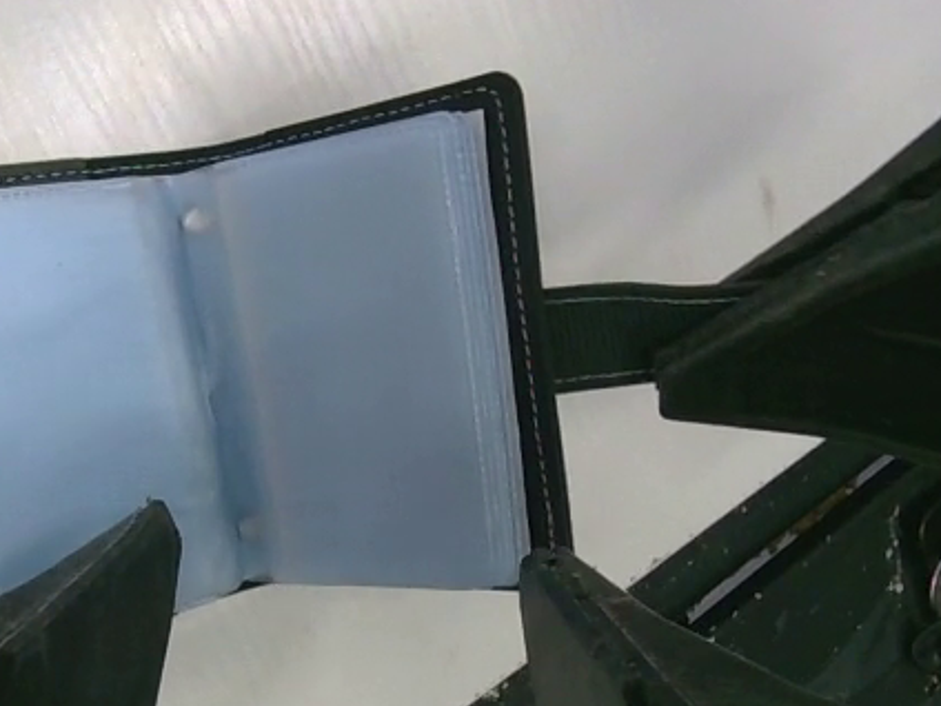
- What lateral offset separates the card holder seen at column 274, row 336 from the gripper's fingertips?
- left by 1.7 cm
- Is the black strap seen at column 609, row 331 located on the left relative to the gripper in this image?
a: Yes
b: No
- b
- Still short of the black strap seen at column 609, row 331 after the jaws advance 2 cm straight ahead?
a: No
b: Yes
- b
